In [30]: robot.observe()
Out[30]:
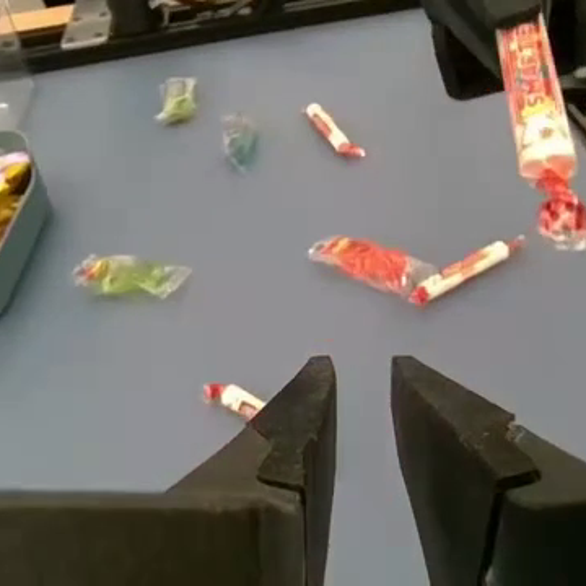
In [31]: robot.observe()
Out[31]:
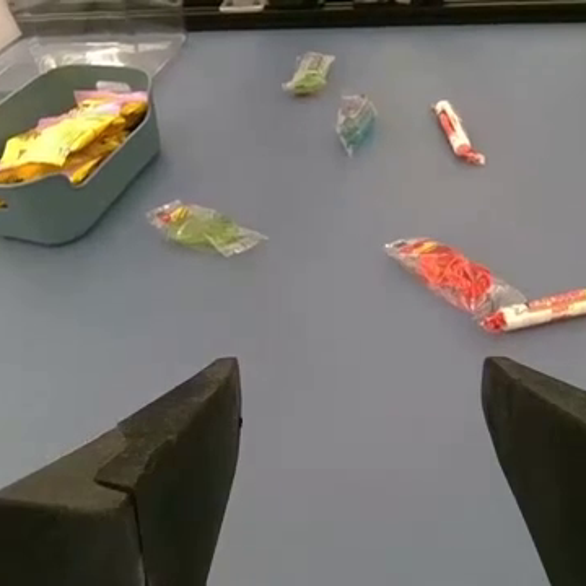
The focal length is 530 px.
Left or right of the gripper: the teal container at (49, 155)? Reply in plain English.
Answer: The teal container at (49, 155)? left.
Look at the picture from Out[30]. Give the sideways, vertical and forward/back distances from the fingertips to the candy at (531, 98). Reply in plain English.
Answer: Approximately 4.1cm right, 5.7cm up and 3.4cm forward.
